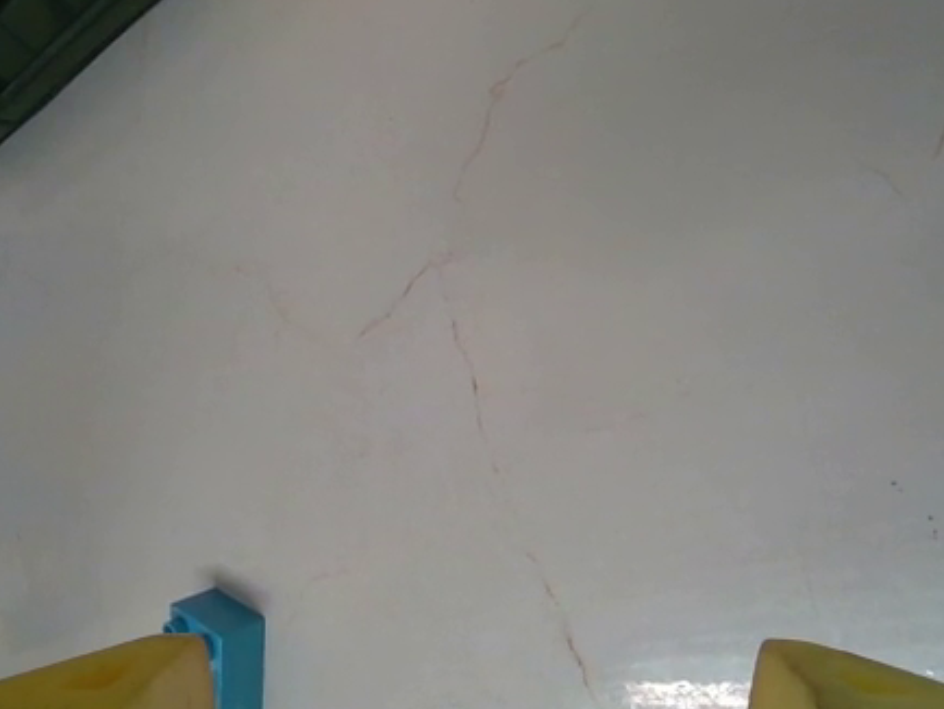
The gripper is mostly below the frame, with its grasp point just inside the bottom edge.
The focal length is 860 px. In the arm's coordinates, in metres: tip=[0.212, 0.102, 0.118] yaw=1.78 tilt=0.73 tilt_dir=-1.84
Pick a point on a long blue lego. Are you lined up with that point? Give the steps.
Long blue lego: pixel (229, 627)
Spot straight below the gripper: (805, 474)
Gap right in the picture ≈ -0.189 m
Gap up in the picture ≈ -0.087 m
Picture right, in the arm's axes = (cos(yaw), sin(yaw)) = (cos(1.78), sin(1.78)) = (-0.208, 0.978)
Picture up, in the arm's axes = (-sin(yaw), cos(yaw)) = (-0.978, -0.208)
Move = gap right × picture right + gap up × picture up = -0.189 × (-0.208, 0.978) + (-0.087) × (-0.978, -0.208) = (0.124, -0.167) m
Target = tip + move = (0.212, 0.102) + (0.124, -0.167) = (0.336, -0.065) m
Distance to move = √(0.124² + (-0.167)²) = 0.208 m
Lined up (within 0.02 m)? 0.208 ≥ 0.02, so no
